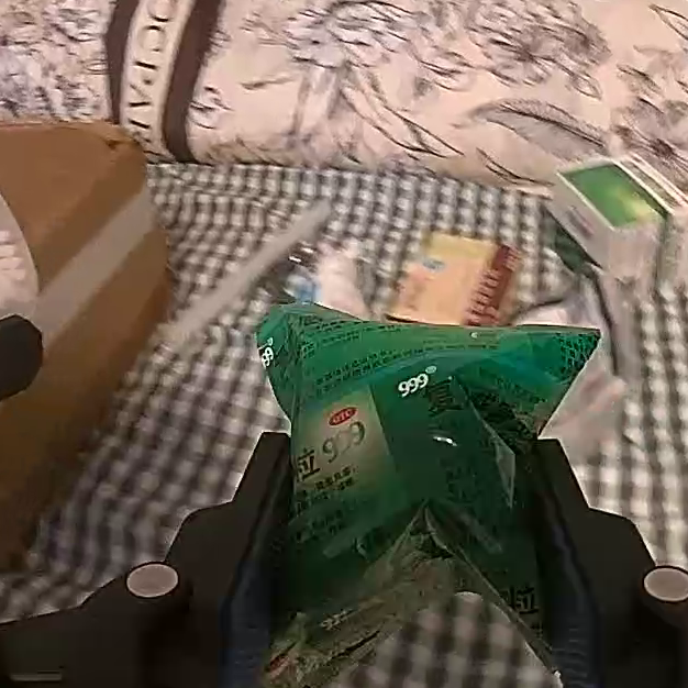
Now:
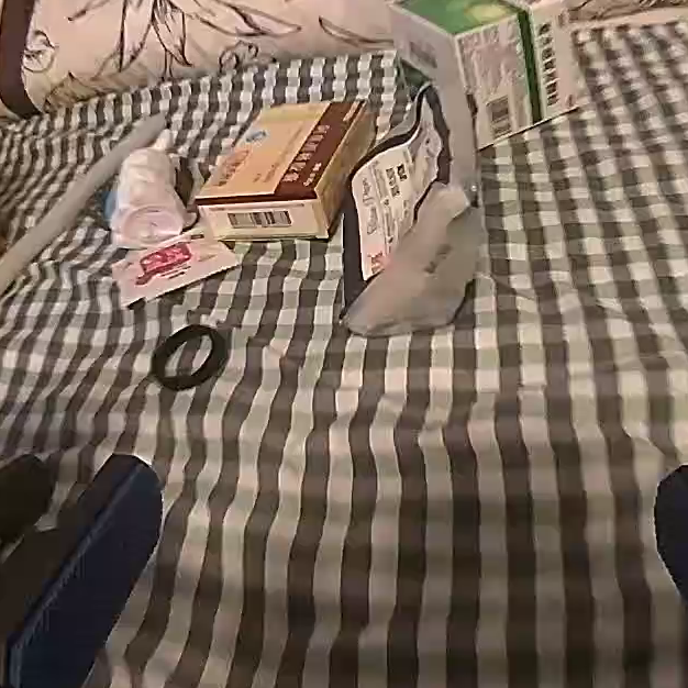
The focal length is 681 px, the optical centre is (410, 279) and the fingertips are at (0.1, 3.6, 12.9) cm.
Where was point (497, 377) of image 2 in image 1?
[615, 506]
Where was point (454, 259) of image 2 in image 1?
[596, 415]
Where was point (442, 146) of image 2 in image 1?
[600, 328]
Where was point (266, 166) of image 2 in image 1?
[447, 298]
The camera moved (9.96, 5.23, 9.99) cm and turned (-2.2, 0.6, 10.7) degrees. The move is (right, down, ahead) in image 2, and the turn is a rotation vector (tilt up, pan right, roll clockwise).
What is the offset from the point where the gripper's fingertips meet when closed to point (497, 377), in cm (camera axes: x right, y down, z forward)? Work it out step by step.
In image 1: (615, 506)
Lens distortion: too large to triangulate
Estimated depth ≈ 26.3 cm
Right of the camera = (x − centre x) × depth / focal length = (497 − 410) × 26.3 / 681 = 3.4 cm
Down from the camera = (y − centre y) × depth / focal length = (377 − 279) × 26.3 / 681 = 3.8 cm
From the fingertips = (right, down, depth) − fingertips = (3.4, 3.8, 26.3) − (0.1, 3.6, 12.9) = (3.3, 0.2, 13.4) cm
Between the fingers? no
